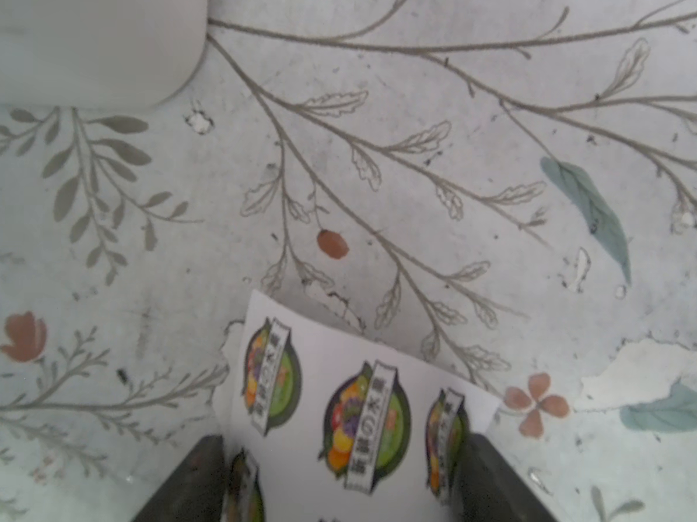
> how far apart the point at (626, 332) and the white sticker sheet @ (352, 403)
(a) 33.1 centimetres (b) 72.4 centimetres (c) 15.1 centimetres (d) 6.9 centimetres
(d)
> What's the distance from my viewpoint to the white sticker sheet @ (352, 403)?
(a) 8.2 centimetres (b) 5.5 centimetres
(a)
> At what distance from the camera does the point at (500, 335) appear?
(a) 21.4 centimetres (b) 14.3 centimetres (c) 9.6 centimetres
(c)
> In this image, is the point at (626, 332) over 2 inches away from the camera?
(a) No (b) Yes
(b)
